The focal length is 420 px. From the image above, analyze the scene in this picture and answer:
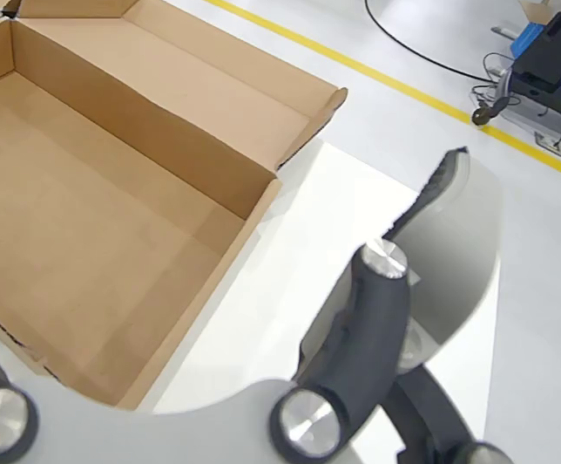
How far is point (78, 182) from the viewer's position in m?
0.359

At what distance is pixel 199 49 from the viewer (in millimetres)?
537

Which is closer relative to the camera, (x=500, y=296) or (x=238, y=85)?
(x=238, y=85)

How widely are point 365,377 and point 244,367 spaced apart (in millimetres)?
279

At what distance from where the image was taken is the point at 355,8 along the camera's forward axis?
2.299 metres

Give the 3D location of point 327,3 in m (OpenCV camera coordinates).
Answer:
(0.287, -1.250, 2.226)

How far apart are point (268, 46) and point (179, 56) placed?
4.504 ft

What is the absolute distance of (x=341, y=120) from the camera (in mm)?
1621

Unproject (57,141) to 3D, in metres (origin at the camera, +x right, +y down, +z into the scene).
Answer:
(-0.219, -0.084, 0.372)

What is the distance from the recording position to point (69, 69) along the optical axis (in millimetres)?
368

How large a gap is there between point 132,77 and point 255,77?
0.209m

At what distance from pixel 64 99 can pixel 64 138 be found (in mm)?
53

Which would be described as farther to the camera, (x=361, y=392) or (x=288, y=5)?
(x=288, y=5)

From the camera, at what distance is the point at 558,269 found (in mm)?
1528

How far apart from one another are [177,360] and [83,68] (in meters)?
0.279

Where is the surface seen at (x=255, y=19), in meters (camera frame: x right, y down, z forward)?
(-0.098, -0.991, 1.854)

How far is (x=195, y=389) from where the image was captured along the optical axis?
32.1 cm

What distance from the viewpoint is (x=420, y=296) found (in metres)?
0.098

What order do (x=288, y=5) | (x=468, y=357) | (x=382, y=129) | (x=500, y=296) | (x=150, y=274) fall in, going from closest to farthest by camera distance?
(x=150, y=274)
(x=468, y=357)
(x=500, y=296)
(x=382, y=129)
(x=288, y=5)

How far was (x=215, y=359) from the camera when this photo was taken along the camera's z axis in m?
0.339

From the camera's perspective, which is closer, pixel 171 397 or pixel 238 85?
pixel 171 397

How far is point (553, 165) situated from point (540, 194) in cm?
26.2

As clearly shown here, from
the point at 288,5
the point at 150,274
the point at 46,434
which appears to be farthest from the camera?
the point at 288,5
